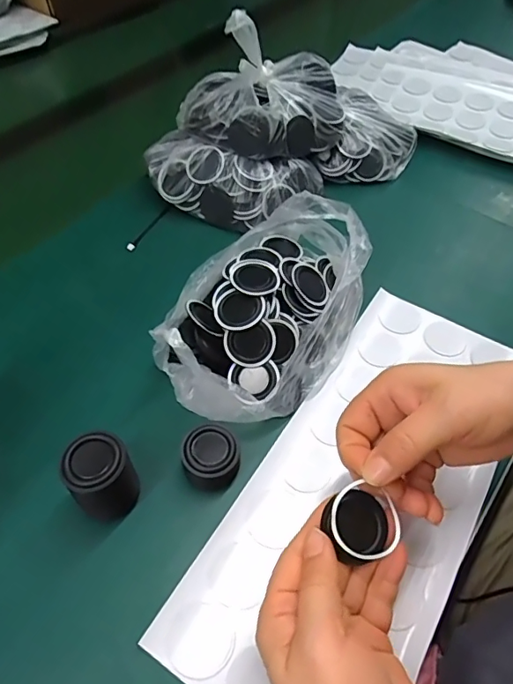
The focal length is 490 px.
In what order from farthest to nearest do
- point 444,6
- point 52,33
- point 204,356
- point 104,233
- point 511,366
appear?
point 444,6 > point 52,33 > point 104,233 > point 204,356 > point 511,366

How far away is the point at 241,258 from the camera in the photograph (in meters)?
0.425

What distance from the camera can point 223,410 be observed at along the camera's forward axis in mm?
344

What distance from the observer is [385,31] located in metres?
0.990

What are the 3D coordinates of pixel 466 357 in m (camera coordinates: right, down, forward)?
(0.174, 0.013, 0.408)

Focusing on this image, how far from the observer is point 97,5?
0.780 meters

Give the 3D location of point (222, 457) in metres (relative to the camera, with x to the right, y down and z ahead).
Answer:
(-0.023, 0.076, 0.326)

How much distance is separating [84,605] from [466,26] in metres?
1.044

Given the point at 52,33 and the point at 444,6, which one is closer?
the point at 52,33

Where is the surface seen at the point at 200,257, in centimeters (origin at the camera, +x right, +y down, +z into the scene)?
(-5.6, -8.4, 48.8)

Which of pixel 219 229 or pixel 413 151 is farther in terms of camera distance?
pixel 413 151

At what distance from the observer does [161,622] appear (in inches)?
11.29

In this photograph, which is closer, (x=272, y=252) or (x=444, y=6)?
(x=272, y=252)

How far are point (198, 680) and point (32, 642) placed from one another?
3.92 inches

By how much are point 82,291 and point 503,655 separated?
0.447 metres

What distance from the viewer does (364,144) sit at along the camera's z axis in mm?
521

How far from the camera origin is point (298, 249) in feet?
1.463

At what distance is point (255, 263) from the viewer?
40.3 centimetres

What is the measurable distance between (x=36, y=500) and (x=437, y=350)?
12.93 inches

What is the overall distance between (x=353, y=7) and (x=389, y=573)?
110.0 centimetres

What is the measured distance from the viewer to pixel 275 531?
1.057ft

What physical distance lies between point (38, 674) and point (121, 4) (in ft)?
3.000

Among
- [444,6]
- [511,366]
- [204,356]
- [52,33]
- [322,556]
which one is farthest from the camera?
[444,6]
